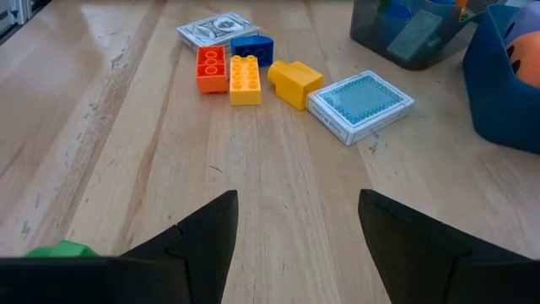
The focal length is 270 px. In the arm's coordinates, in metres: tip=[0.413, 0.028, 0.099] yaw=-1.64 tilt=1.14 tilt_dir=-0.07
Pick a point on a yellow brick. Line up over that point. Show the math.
Yellow brick: at (245, 91)
Going straight down, the gripper lands at: (286, 285)
Offset right in the image ≈ -0.038 m
Offset up in the image ≈ 0.177 m
Image right, in the arm's axes = (cos(yaw), sin(yaw)) = (cos(-1.64), sin(-1.64)) = (-0.069, -0.998)
Image up, in the arm's axes = (-sin(yaw), cos(yaw)) = (0.998, -0.069)
Move = offset right × image right + offset up × image up = -0.038 × (-0.069, -0.998) + 0.177 × (0.998, -0.069) = (0.179, 0.026) m
Target = tip + move = (0.413, 0.028) + (0.179, 0.026) = (0.592, 0.054) m
Distance to move = √(0.179² + 0.026²) = 0.181 m
Already lined up (within 0.02 m)? 0.181 ≥ 0.02, so no
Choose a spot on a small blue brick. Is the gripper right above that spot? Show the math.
Small blue brick: at (256, 46)
Going straight down, the gripper lands at: (286, 285)
Offset right in the image ≈ -0.030 m
Offset up in the image ≈ 0.250 m
Image right, in the arm's axes = (cos(yaw), sin(yaw)) = (cos(-1.64), sin(-1.64)) = (-0.069, -0.998)
Image up, in the arm's axes = (-sin(yaw), cos(yaw)) = (0.998, -0.069)
Move = offset right × image right + offset up × image up = -0.030 × (-0.069, -0.998) + 0.250 × (0.998, -0.069) = (0.252, 0.013) m
Target = tip + move = (0.413, 0.028) + (0.252, 0.013) = (0.665, 0.041) m
Distance to move = √(0.252² + 0.013²) = 0.252 m
Lined up (within 0.02 m)? 0.252 ≥ 0.02, so no
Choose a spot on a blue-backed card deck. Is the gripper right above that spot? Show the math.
Blue-backed card deck: at (360, 104)
Going straight down, the gripper lands at: (286, 285)
Offset right in the image ≈ 0.077 m
Offset up in the image ≈ 0.163 m
Image right, in the arm's axes = (cos(yaw), sin(yaw)) = (cos(-1.64), sin(-1.64)) = (-0.069, -0.998)
Image up, in the arm's axes = (-sin(yaw), cos(yaw)) = (0.998, -0.069)
Move = offset right × image right + offset up × image up = 0.077 × (-0.069, -0.998) + 0.163 × (0.998, -0.069) = (0.157, -0.088) m
Target = tip + move = (0.413, 0.028) + (0.157, -0.088) = (0.570, -0.060) m
Distance to move = √(0.157² + (-0.088)²) = 0.180 m
Lined up (within 0.02 m)? 0.180 ≥ 0.02, so no
